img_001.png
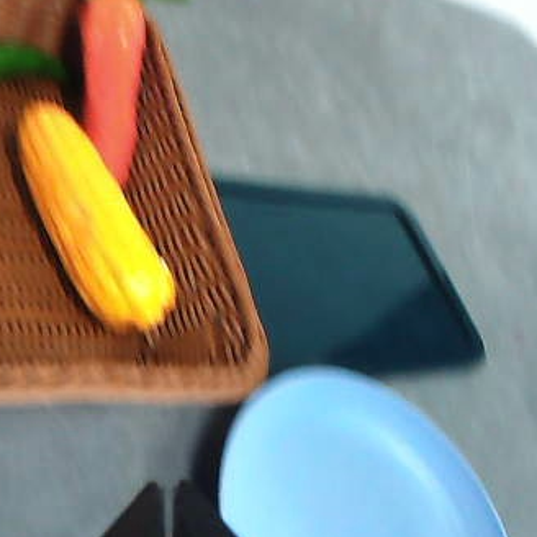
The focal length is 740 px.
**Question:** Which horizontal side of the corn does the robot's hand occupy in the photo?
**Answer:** Right

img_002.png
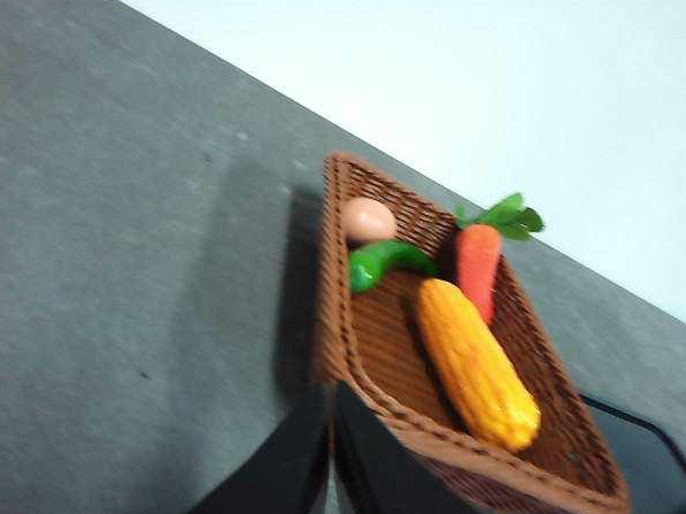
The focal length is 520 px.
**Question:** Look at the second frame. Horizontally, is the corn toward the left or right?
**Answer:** Right

